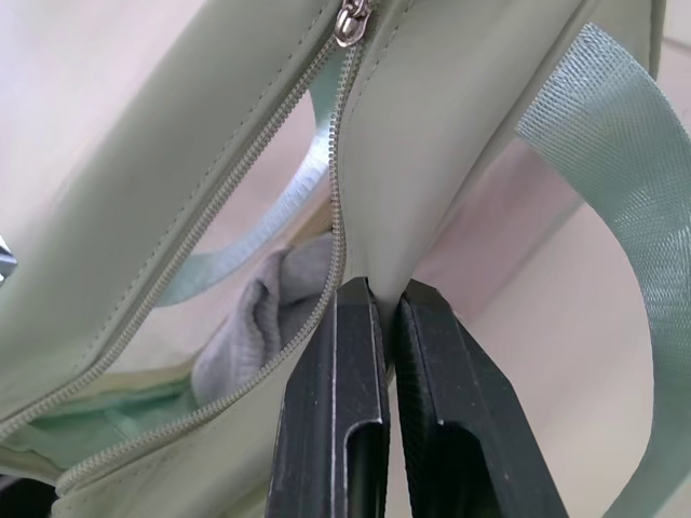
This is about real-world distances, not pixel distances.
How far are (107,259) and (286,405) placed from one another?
0.209 feet

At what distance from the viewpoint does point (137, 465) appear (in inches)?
4.40

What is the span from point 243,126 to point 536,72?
0.193 feet

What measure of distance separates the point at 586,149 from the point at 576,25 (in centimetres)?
4.2

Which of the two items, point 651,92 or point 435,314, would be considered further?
point 651,92

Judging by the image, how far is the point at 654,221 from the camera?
0.111m

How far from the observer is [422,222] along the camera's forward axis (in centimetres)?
7.8

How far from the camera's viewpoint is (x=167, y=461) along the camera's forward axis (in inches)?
4.43

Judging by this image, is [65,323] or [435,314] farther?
[65,323]

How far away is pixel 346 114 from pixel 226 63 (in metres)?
0.027

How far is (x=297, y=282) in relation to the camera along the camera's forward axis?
0.183m

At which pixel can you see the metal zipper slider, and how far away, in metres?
(352, 18), 0.083 metres

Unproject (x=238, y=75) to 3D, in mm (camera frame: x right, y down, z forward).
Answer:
(-21, -38, 90)

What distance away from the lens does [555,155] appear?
0.363 feet

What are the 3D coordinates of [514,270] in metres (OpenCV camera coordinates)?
(0.085, 0.007, 0.208)

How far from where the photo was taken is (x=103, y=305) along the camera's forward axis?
0.344ft

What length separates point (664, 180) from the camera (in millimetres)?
103
